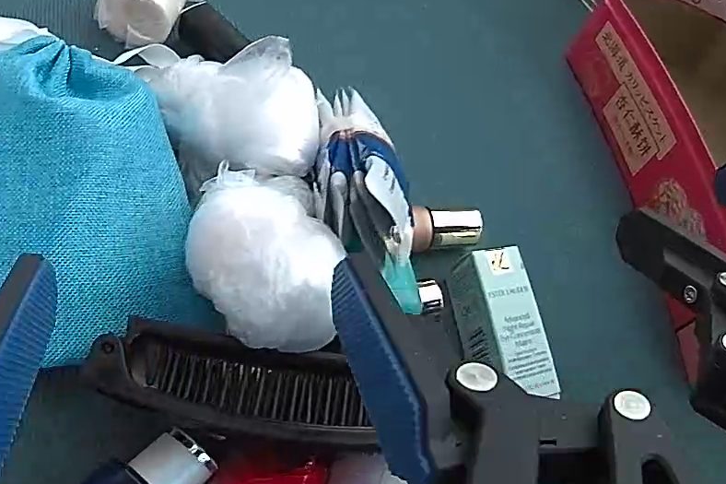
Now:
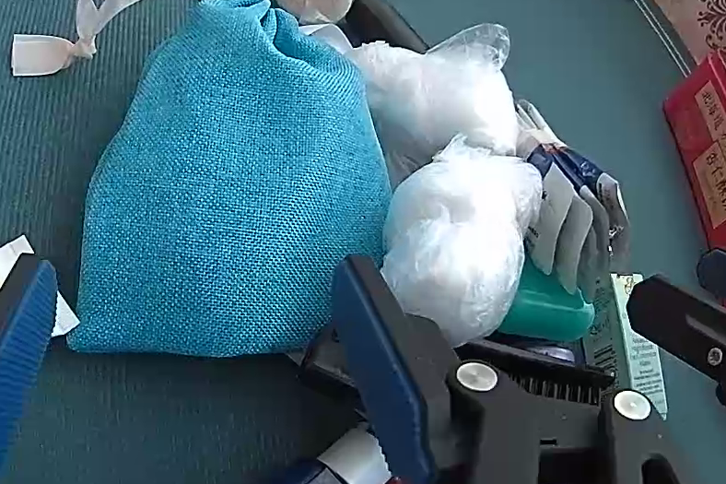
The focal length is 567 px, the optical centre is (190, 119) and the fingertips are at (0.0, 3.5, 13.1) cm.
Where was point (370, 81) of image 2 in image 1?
[166, 101]
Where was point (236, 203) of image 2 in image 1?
[9, 236]
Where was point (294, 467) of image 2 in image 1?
[99, 470]
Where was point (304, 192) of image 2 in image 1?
[71, 218]
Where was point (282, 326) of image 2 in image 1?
[69, 342]
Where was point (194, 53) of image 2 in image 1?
out of view
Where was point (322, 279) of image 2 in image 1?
[106, 296]
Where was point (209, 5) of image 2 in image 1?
out of view
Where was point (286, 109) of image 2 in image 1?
[51, 145]
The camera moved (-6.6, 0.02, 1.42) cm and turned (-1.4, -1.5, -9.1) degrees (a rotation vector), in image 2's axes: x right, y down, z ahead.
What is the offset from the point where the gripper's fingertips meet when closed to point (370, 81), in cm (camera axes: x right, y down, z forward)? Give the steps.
In image 1: (166, 101)
Lens distortion: small
With the camera's turn undone = (166, 101) rotated by (1.4, 1.5, 9.1) degrees = (185, 85)
Parallax in x = 185 - 370 = -185 px
Pixels from centre = 185 - 190 = -5 px
Depth = (focal length × move right - pixels from centre × move ahead) / parallax = (567 × (-6.6) - (-5) × 1.42) / (-185) = (-3742.2 - (-7.1)) / (-185) = -3735.1 / (-185) = 20.2 cm
Right of the camera ≈ 6.7 cm
Down from the camera ≈ -1.4 cm
Offset = (right, down, depth) - fingertips = (6.7, -1.4, 20.2) - (0.0, 3.5, 13.1) = (6.7, -4.9, 7.1) cm
If I closed now, would that point be between the fingertips? no
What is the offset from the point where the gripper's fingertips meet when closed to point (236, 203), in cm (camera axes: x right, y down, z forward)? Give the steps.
In image 1: (9, 236)
Lens distortion: small
With the camera's turn undone = (9, 236) rotated by (1.4, 1.5, 9.1) degrees = (11, 192)
Parallax in x = 11 - 236 = -225 px
Pixels from centre = 11 - 190 = -179 px
Depth = (focal length × move right - pixels from centre × move ahead) / parallax = (567 × (-6.6) - (-179) × 1.42) / (-225) = (-3742.2 - (-254.18)) / (-225) = -3488.02 / (-225) = 15.5 cm
Right of the camera = (x - centre x) × depth / focal length = (236 - 190) × 15.5 / 567 = 1.3 cm
Down from the camera = (y - centre y) × depth / focal length = (203 - 119) × 15.5 / 567 = 2.3 cm
Offset = (right, down, depth) - fingertips = (1.3, 2.3, 15.5) - (0.0, 3.5, 13.1) = (1.3, -1.2, 2.4) cm
If I closed now, would that point be between the fingertips? no
